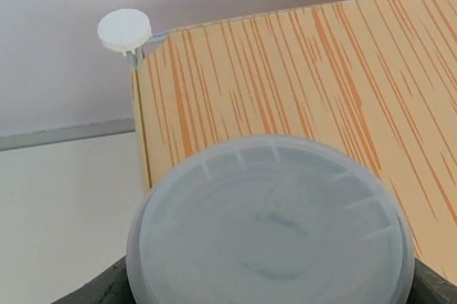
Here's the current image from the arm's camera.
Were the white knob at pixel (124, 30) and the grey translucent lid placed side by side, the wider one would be the grey translucent lid.
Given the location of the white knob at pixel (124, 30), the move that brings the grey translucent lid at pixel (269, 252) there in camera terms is 10.1 centimeters to the left, 12.5 centimeters up and 22.5 centimeters forward.
